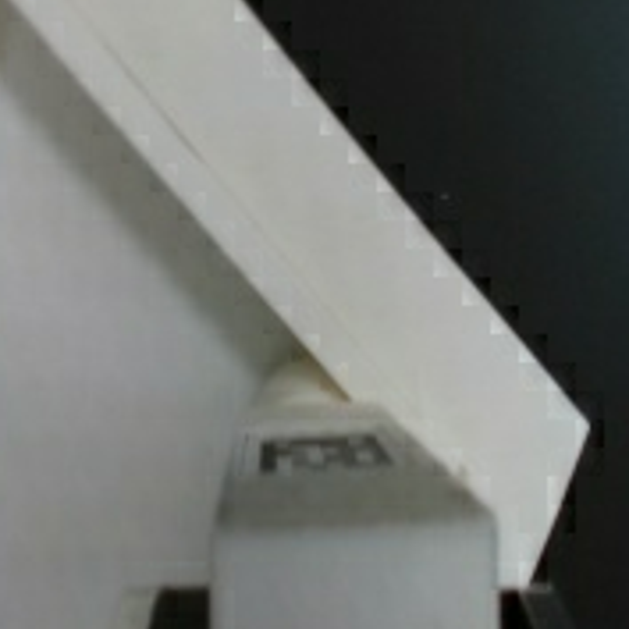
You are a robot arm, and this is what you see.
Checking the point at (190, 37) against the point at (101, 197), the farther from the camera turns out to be the point at (101, 197).
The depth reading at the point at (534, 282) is 0.15m.
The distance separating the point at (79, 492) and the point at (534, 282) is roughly 0.13m.
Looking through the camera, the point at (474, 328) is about 0.13m away.
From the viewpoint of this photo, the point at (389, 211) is 0.12m away.
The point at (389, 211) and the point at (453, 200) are 0.04m apart.
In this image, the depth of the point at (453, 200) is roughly 0.15m.
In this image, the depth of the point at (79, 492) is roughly 0.15m.
